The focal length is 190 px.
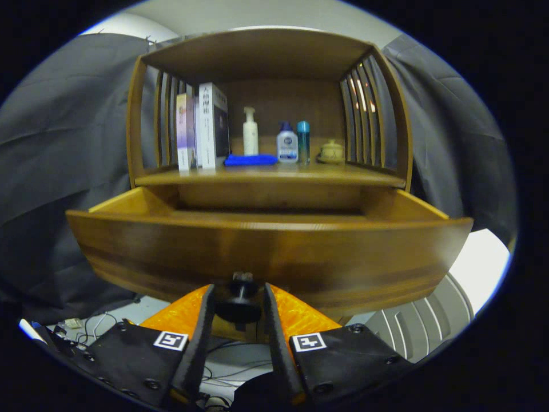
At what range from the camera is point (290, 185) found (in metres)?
0.447

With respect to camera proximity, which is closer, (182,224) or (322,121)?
(182,224)

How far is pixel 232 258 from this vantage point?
5.78 inches

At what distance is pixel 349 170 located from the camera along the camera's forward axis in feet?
1.312

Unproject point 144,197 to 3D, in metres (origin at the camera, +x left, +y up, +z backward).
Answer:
(0.261, 0.023, -0.315)

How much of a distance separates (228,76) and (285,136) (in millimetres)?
356

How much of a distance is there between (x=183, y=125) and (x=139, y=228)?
0.388 meters

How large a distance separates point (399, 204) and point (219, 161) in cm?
44.6

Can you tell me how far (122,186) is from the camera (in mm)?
703

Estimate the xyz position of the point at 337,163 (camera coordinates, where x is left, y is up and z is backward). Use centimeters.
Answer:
(-20.3, 15.2, -55.9)

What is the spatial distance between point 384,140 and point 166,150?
1.858 ft

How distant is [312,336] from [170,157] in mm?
544

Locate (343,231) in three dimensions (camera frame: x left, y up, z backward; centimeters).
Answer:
(-5.3, -2.1, -13.5)

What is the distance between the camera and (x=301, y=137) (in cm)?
53.2

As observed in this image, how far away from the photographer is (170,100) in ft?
1.309

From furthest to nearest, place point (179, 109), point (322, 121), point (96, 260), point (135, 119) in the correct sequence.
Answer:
point (322, 121), point (179, 109), point (135, 119), point (96, 260)

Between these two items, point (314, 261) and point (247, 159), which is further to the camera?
point (247, 159)

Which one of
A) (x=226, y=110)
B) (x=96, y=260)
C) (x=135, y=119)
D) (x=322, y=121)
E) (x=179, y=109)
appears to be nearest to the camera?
(x=96, y=260)

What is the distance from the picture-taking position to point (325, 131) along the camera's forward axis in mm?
615

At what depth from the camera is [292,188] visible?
1.476 ft

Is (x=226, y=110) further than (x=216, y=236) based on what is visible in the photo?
Yes

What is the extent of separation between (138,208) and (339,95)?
2.500 feet

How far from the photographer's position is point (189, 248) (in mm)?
145
